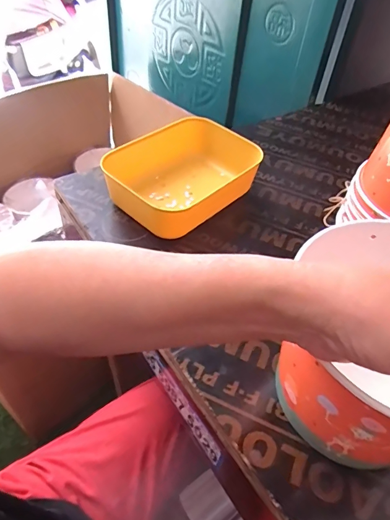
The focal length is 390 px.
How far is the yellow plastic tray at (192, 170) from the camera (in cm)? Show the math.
Edge pixels: (116, 206), (256, 144)
True span ≈ 20.2 cm
Apparent span = √((256 − 116)² + (206 − 144)²) = 153 px
Distance = focal length × true span ÷ apparent span = 390 × 20.2 ÷ 153 = 51.5 cm
